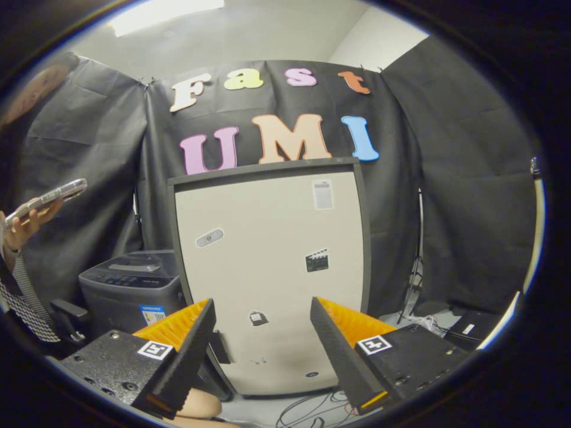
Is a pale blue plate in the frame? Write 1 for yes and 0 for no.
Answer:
0
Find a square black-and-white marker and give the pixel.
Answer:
(x=154, y=350)
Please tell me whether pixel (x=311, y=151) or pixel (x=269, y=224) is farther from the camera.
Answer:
Pixel (x=311, y=151).
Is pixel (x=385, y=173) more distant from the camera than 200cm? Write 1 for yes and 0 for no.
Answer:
0
